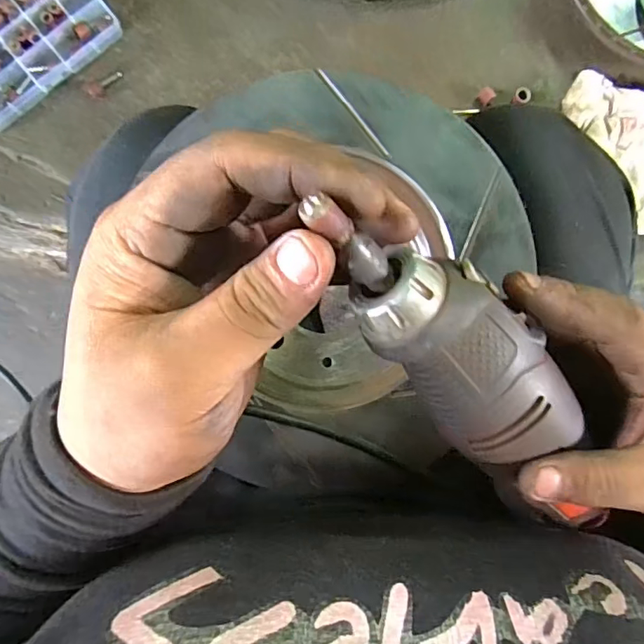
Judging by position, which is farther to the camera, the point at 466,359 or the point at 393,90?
the point at 393,90

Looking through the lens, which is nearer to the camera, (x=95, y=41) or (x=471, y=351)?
(x=471, y=351)

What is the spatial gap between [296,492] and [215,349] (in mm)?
196

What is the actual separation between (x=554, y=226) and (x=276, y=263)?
9.73 inches

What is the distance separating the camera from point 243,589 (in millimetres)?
163

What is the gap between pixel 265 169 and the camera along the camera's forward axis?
0.129 m

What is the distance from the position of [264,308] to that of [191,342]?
0.78 inches

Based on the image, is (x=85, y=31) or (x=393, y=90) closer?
(x=393, y=90)

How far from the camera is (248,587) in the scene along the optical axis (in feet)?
0.538

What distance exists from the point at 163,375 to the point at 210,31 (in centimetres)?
54.5

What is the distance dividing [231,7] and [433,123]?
35.8 cm

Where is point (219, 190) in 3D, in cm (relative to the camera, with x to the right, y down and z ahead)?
(-2.5, -3.3, 13.4)

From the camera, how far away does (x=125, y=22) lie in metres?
0.555

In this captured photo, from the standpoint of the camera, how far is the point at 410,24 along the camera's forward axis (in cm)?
55.7

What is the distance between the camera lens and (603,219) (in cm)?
32.5

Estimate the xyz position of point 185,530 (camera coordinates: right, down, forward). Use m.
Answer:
(-0.076, 0.119, 0.295)

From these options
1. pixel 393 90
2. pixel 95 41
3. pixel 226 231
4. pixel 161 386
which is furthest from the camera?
pixel 95 41

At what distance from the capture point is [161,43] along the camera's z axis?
559mm

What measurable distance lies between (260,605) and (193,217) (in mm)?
116

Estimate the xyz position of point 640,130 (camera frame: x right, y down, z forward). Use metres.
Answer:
(0.336, -0.201, 0.529)

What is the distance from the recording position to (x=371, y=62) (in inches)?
22.22

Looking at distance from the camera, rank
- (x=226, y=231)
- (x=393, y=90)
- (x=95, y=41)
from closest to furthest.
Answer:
(x=226, y=231) < (x=393, y=90) < (x=95, y=41)

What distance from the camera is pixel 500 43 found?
21.70 inches
